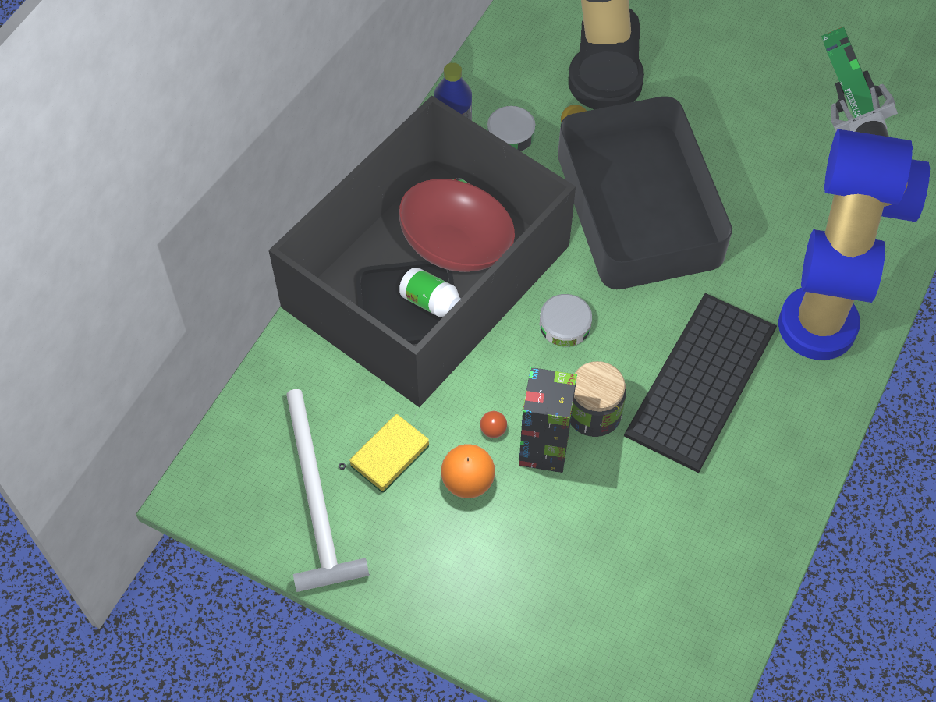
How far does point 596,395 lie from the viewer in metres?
2.165

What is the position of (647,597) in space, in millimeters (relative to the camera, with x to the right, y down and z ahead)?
(266, 367, 2106)

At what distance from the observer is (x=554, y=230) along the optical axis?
7.583 feet

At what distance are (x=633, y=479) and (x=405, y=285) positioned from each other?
48.6 centimetres

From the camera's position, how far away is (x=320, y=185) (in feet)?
10.358

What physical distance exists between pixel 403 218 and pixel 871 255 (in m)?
0.730

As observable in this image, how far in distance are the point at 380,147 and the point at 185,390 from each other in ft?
2.889

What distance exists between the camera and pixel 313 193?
123.57 inches

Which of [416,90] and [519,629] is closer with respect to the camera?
[519,629]

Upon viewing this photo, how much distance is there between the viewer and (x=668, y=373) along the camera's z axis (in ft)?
7.473

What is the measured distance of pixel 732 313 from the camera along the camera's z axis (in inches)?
91.90

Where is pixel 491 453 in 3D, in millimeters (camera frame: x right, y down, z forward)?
(36, 161, 2225)

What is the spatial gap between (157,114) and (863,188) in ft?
3.779

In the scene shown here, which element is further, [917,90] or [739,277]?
[917,90]

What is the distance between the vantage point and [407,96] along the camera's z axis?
3.427 meters

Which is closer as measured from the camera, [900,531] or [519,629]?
[519,629]

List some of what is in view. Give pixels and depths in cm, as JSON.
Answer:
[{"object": "can", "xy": [565, 320], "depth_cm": 230.7}, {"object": "bowl", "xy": [455, 225], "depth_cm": 234.1}]

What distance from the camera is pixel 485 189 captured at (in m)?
2.453
